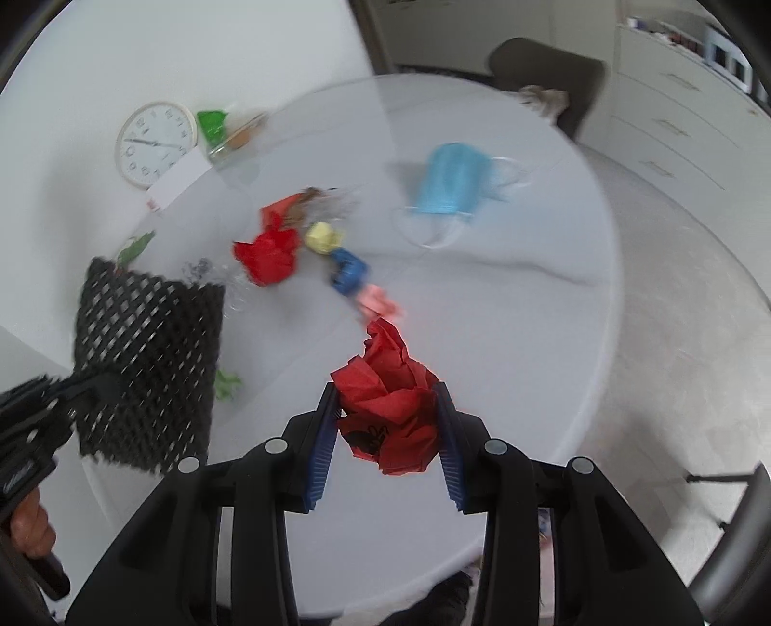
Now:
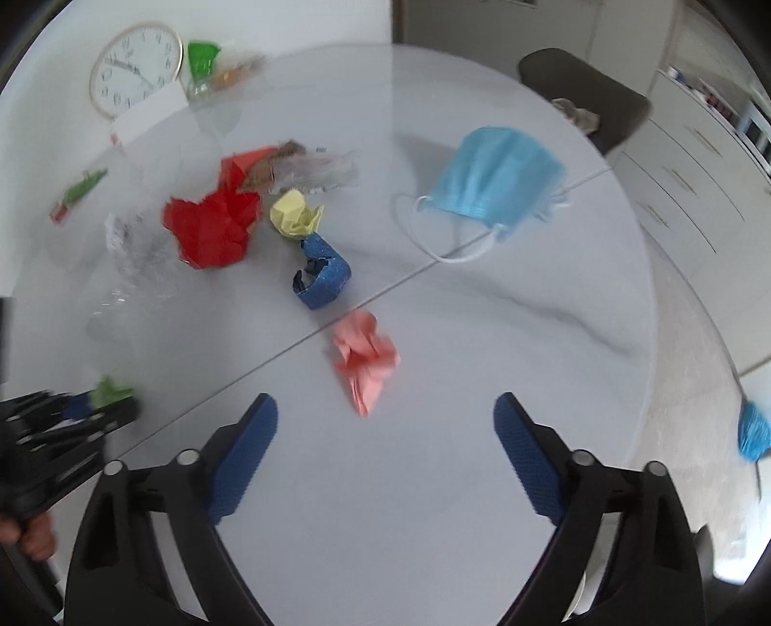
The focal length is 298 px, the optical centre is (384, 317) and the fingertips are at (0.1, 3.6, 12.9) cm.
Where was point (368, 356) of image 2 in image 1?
[384, 312]
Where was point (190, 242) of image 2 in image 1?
[253, 270]
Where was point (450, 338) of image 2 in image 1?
[441, 297]
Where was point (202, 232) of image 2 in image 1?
[260, 262]
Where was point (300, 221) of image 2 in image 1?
[330, 242]
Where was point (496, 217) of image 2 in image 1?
[461, 208]
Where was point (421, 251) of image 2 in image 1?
[414, 244]
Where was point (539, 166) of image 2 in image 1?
[477, 166]
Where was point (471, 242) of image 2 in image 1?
[448, 230]
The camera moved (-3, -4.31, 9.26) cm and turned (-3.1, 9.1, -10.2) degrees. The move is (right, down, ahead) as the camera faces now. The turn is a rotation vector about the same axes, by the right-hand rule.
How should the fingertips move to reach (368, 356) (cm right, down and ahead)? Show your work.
In image 1: (384, 312)
Lens distortion: small
Without the rotation = (384, 312) rotated by (3.1, -9.1, 10.2) degrees = (339, 292)
Disparity in y = 292 - 356 = -64 px
Pixels from centre = 292 - 317 = -25 px
Depth = (focal length * move down - pixels from centre * move ahead) / disparity = (298 * (-4.31) - (-25) * 9.26) / (-64) = (-1284.38 - (-231.5)) / (-64) = -1052.88 / (-64) = 16.5 cm
Right of the camera = (x - centre x) * depth / focal length = (368 - 384) * 16.5 / 298 = -0.9 cm
Down from the camera = (y - centre y) * depth / focal length = (356 - 317) * 16.5 / 298 = 2.2 cm
Offset = (right, down, depth) - fingertips = (-0.9, 2.2, 16.5) - (0.1, 3.6, 12.9) = (-1.0, -1.4, 3.6) cm
If I closed now, would that point be between the fingertips? no
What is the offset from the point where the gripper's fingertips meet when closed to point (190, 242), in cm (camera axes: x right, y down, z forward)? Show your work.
In image 1: (253, 270)
Lens distortion: too large to triangulate
Estimated depth ≈ 19.4 cm
Right of the camera ≈ -15.4 cm
Down from the camera ≈ -5.9 cm
Offset = (right, down, depth) - fingertips = (-15.4, -5.9, 19.4) - (0.1, 3.6, 12.9) = (-15.5, -9.5, 6.5) cm
If I closed now, would that point be between the fingertips? no
